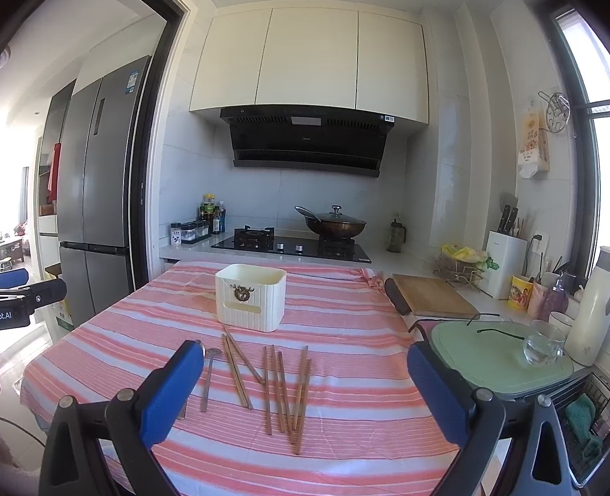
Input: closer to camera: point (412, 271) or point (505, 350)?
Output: Point (505, 350).
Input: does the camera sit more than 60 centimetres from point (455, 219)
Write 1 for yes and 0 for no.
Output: 1
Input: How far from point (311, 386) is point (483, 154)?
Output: 112.3 centimetres.
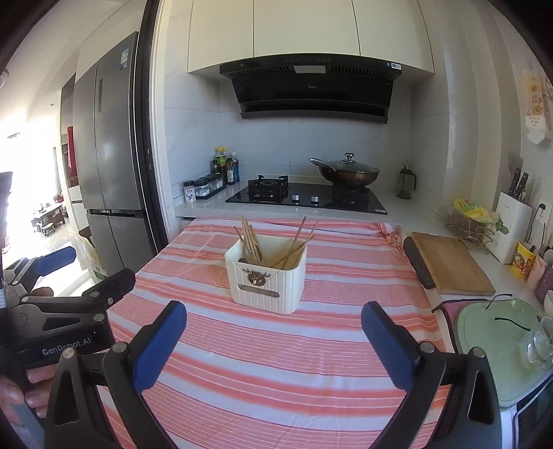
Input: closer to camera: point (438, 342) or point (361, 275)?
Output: Point (438, 342).
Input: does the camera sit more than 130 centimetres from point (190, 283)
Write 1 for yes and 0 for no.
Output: 0
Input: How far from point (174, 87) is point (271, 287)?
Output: 103.4 centimetres.
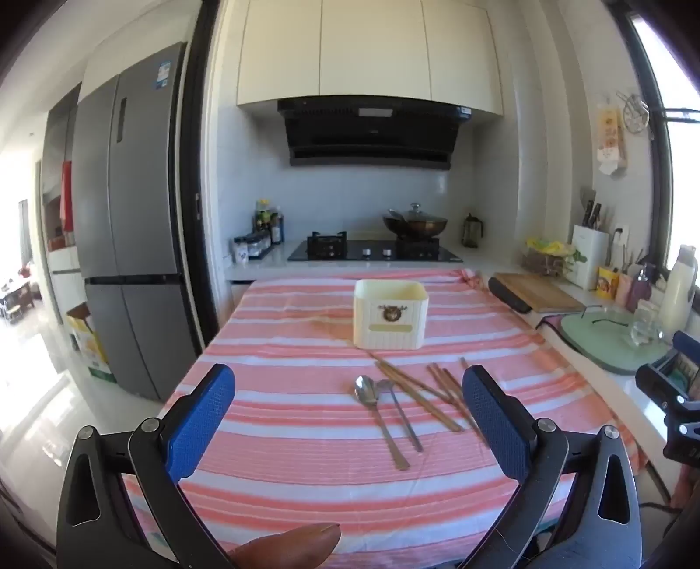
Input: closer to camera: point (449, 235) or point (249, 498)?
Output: Point (249, 498).
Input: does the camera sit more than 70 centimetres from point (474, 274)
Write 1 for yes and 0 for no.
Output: 1
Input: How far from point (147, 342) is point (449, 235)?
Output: 180.1 centimetres.
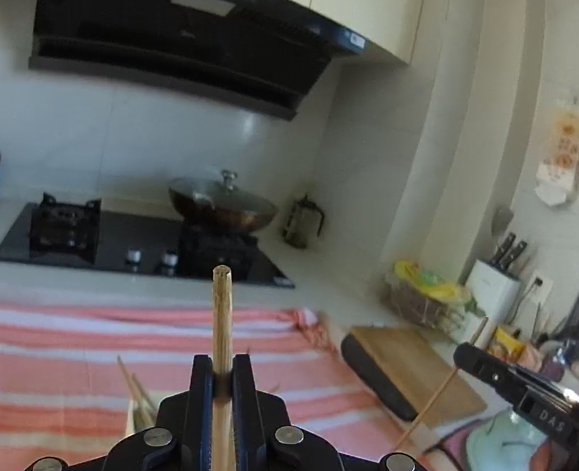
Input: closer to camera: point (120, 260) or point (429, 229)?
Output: Point (120, 260).
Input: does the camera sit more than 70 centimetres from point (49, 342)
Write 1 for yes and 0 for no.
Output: 0
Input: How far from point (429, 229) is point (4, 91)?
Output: 143.6 centimetres.
